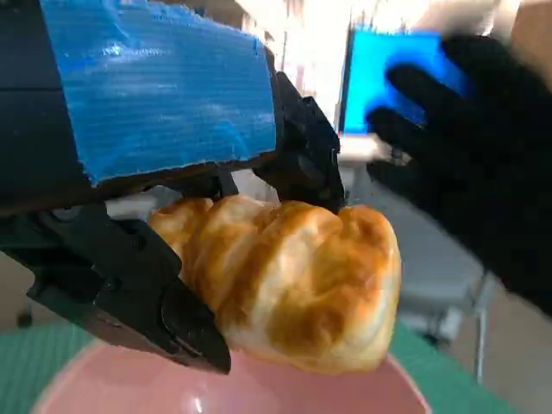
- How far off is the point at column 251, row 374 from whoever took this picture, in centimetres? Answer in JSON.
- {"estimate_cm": 25.4}
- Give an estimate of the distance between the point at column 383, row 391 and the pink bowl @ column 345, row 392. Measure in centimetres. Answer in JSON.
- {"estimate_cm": 3.0}
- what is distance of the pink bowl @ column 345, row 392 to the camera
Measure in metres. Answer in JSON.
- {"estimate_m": 0.230}
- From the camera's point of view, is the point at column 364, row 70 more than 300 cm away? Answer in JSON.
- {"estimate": false}
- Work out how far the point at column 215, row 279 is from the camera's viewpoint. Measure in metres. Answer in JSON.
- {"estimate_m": 0.113}
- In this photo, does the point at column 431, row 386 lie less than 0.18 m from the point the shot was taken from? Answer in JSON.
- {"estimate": false}
